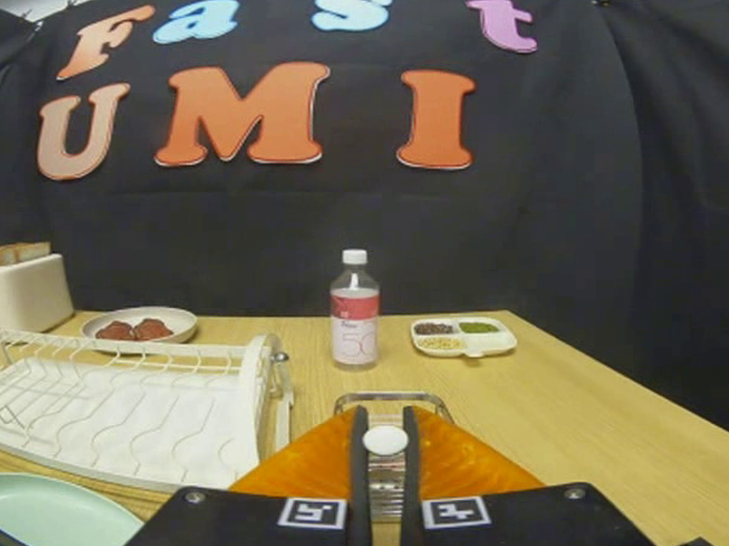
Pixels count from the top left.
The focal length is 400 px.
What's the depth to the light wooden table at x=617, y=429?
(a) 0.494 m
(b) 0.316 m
b
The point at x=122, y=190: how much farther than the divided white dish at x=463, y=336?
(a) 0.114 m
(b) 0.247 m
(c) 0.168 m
a
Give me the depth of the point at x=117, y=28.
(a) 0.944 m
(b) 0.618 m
b
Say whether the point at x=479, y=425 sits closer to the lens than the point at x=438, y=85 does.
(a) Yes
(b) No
a
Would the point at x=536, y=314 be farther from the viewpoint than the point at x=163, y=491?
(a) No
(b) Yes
b
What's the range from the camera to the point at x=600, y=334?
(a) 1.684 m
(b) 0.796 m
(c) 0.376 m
b
